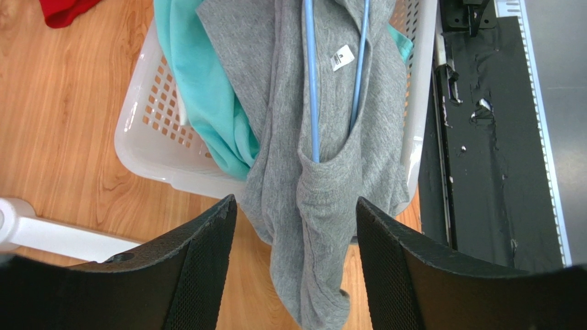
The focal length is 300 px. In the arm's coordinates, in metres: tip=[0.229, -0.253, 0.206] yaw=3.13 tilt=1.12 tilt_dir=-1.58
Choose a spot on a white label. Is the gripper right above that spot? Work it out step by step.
White label: pixel (341, 58)
Going straight down, the gripper lands at: (298, 215)
Gap right in the image ≈ 0.033 m
Gap up in the image ≈ 0.118 m
Image right, in the arm's axes = (cos(yaw), sin(yaw)) = (cos(3.13), sin(3.13)) = (-1.000, 0.012)
Image up, in the arm's axes = (-sin(yaw), cos(yaw)) = (-0.012, -1.000)
Move = gap right · image right + gap up · image up = 0.033 · (-1.000, 0.012) + 0.118 · (-0.012, -1.000) = (-0.034, -0.118) m
Target = tip + move = (0.229, -0.253) + (-0.034, -0.118) = (0.195, -0.371) m
Length of the move = √((-0.034)² + (-0.118)²) = 0.123 m
Lined up (within 0.02 m)? 0.123 ≥ 0.02, so no
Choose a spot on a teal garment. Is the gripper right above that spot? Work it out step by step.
Teal garment: pixel (207, 89)
Going straight down, the gripper lands at: (298, 215)
Gap right in the image ≈ -0.083 m
Gap up in the image ≈ 0.115 m
Image right, in the arm's axes = (cos(yaw), sin(yaw)) = (cos(3.13), sin(3.13)) = (-1.000, 0.012)
Image up, in the arm's axes = (-sin(yaw), cos(yaw)) = (-0.012, -1.000)
Move = gap right · image right + gap up · image up = -0.083 · (-1.000, 0.012) + 0.115 · (-0.012, -1.000) = (0.082, -0.116) m
Target = tip + move = (0.229, -0.253) + (0.082, -0.116) = (0.311, -0.369) m
Length of the move = √(0.082² + (-0.116)²) = 0.142 m
Lined up (within 0.02 m)? 0.142 ≥ 0.02, so no
